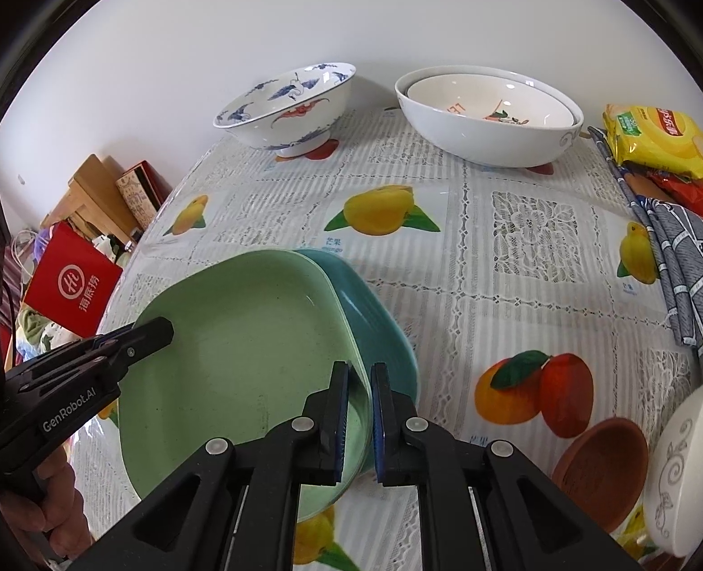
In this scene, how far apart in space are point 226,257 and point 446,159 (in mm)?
236

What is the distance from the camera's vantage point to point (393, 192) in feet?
0.733

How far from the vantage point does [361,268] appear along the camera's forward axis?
7.82 inches

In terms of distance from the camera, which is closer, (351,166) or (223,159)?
(351,166)

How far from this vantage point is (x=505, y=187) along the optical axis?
206 mm

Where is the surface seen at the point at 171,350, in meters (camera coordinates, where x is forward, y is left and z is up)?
(0.151, 0.119, -0.041)

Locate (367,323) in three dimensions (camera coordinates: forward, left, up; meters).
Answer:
(0.128, -0.007, -0.018)

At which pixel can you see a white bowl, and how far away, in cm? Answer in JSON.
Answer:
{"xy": [489, 125], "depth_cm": 16.2}

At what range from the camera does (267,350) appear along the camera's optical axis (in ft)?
0.500

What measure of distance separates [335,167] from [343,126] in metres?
0.109

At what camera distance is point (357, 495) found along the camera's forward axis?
122mm

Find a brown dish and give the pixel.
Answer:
(601, 466)

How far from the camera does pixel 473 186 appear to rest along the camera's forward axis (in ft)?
0.696

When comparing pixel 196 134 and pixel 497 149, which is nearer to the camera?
pixel 497 149

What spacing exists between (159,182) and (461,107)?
0.728 metres

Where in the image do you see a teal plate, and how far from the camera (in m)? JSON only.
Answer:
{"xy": [377, 322], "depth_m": 0.128}

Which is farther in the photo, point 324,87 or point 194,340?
point 324,87

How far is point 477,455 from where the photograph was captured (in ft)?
0.201

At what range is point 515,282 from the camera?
0.542 feet

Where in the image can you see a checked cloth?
[682, 264]

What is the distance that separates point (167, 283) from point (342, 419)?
26.2cm
